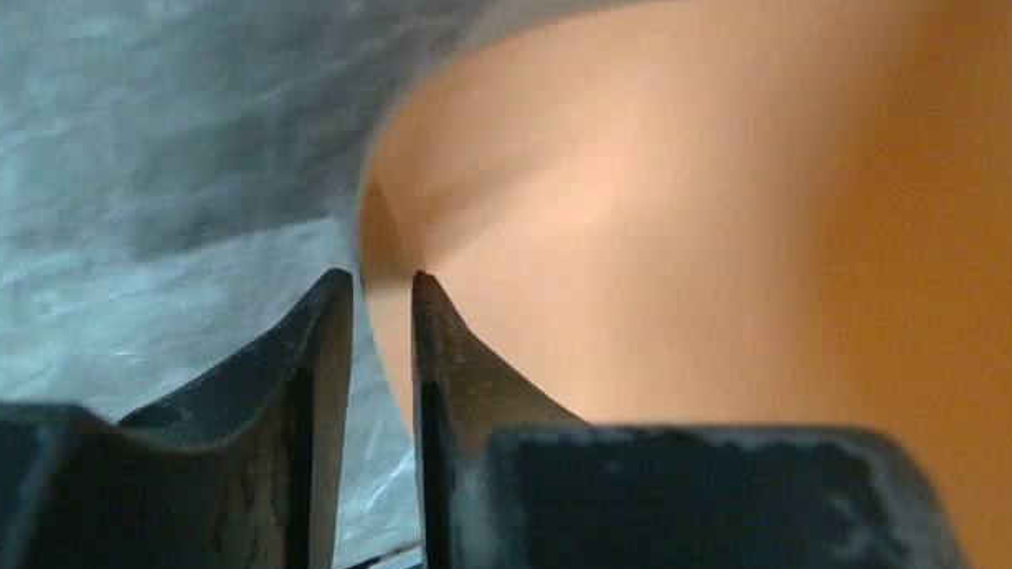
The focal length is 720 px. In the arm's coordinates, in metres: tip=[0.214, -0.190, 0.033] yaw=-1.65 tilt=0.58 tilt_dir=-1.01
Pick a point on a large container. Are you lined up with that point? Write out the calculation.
Large container: pixel (740, 175)
Spot straight below the gripper: (335, 223)
Offset right in the image ≈ 0.112 m
Offset up in the image ≈ -0.003 m
Image right, in the arm's axes = (cos(yaw), sin(yaw)) = (cos(-1.65), sin(-1.65)) = (-0.079, -0.997)
Image up, in the arm's axes = (-sin(yaw), cos(yaw)) = (0.997, -0.079)
Move = offset right * image right + offset up * image up = 0.112 * (-0.079, -0.997) + (-0.003) * (0.997, -0.079) = (-0.012, -0.111) m
New position = tip + move = (0.214, -0.190) + (-0.012, -0.111) = (0.202, -0.301) m
Distance to move = sqrt((-0.012)^2 + (-0.111)^2) = 0.112 m
Lined up (within 0.02 m)? 0.112 >= 0.02, so no
